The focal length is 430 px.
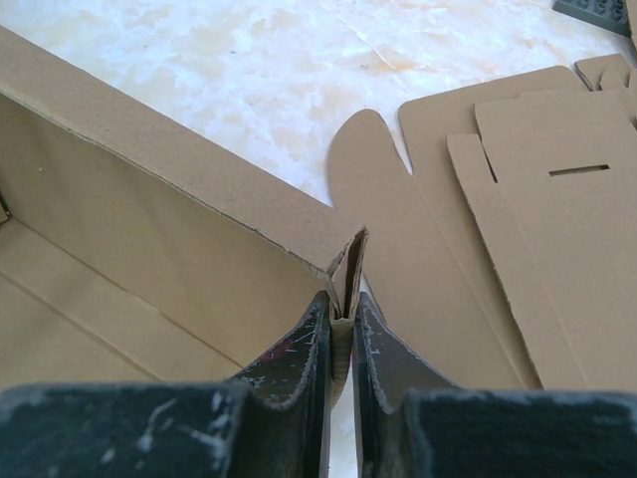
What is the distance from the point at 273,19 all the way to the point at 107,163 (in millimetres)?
238

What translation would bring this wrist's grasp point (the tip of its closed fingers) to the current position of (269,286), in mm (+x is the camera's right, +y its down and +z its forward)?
(-28, -3, 20)

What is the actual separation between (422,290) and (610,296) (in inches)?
4.61

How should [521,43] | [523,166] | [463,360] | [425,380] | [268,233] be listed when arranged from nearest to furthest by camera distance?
[425,380], [268,233], [463,360], [523,166], [521,43]

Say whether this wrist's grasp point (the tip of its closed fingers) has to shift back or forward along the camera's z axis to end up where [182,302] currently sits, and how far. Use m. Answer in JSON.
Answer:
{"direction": "forward", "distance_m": 0.071}

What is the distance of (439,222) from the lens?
27.2cm

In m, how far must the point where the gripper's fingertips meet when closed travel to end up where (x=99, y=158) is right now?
0.11

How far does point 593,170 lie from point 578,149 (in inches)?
0.74

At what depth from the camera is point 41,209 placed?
23.5 centimetres

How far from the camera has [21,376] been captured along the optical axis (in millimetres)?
223

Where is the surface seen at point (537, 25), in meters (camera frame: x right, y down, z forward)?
(0.199, -0.194, 0.373)

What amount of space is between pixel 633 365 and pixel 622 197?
0.388ft

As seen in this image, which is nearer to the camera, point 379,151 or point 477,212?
point 477,212

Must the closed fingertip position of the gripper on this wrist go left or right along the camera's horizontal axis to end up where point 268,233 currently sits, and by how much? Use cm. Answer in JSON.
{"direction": "left", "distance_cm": 2.2}

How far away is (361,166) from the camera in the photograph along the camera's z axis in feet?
0.93

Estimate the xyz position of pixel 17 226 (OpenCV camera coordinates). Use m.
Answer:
(-0.172, -0.007, 0.261)

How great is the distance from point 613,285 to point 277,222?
238 mm

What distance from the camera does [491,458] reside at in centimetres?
2.9

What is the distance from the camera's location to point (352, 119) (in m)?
0.29

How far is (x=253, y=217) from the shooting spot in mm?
116

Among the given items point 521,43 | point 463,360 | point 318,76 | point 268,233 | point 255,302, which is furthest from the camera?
point 521,43

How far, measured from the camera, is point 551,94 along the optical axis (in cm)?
31.2

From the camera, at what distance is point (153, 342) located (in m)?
0.23

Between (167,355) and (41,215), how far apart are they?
10.0 cm

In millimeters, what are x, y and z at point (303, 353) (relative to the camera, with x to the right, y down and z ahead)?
(-3, 24, 92)

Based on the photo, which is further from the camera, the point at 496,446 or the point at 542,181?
the point at 542,181
